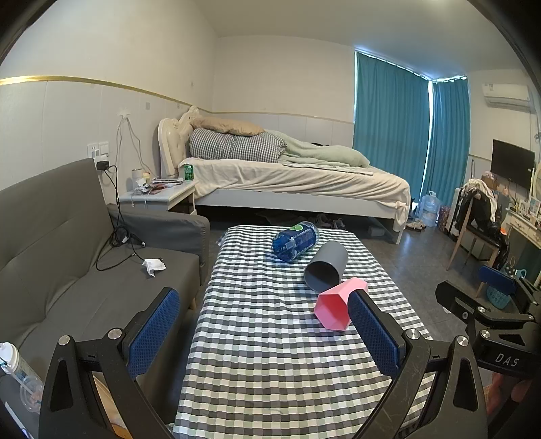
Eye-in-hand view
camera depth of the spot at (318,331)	0.286 m
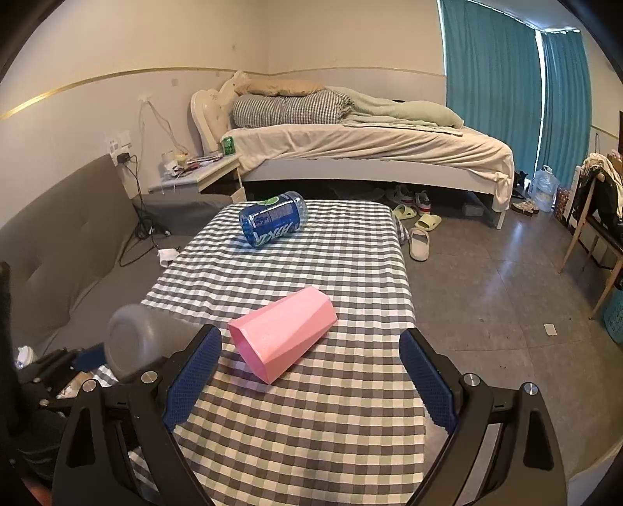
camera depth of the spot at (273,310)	0.212 m
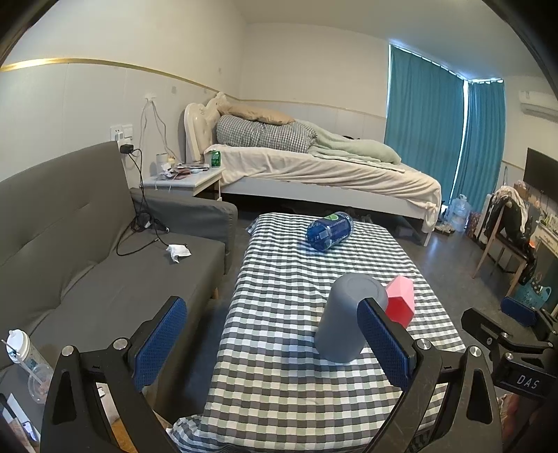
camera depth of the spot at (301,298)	0.332 m
